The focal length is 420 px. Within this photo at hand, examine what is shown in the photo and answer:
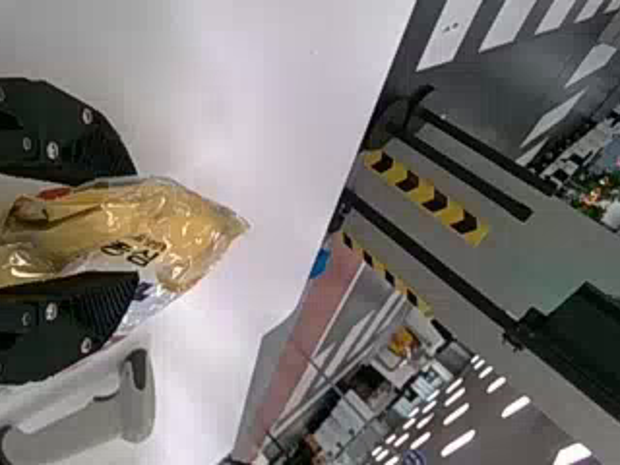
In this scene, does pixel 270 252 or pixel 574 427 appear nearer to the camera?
pixel 270 252

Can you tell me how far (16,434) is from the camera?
1.253 feet

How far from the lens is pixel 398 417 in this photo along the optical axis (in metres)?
11.14

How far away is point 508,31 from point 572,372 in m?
2.41

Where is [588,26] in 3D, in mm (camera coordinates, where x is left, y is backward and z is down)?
(-2754, -4418, -2063)

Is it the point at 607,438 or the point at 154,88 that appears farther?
the point at 607,438

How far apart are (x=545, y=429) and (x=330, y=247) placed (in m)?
5.37

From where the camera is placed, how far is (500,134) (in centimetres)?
490.9

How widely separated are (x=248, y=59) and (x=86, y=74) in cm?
12.4

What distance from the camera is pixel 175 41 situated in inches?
10.11

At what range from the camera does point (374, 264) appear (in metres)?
2.78

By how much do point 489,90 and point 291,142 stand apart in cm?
352.4

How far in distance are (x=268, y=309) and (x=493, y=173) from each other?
2508 mm

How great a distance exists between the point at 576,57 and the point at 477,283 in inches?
159.67

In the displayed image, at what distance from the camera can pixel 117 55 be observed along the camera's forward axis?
23.4 cm

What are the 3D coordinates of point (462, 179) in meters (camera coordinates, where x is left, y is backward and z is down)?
(-0.761, -2.198, -0.271)

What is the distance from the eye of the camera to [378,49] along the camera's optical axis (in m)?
0.43

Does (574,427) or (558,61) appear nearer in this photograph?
(574,427)

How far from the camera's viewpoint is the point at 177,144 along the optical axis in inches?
12.41

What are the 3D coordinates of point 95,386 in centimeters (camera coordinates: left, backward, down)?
(24.6, -46.1, 17.8)

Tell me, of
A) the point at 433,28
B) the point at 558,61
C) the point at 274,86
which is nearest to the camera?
the point at 274,86

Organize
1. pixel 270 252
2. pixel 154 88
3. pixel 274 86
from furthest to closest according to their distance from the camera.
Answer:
pixel 270 252, pixel 274 86, pixel 154 88

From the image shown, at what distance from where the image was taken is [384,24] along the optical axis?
41.2 centimetres
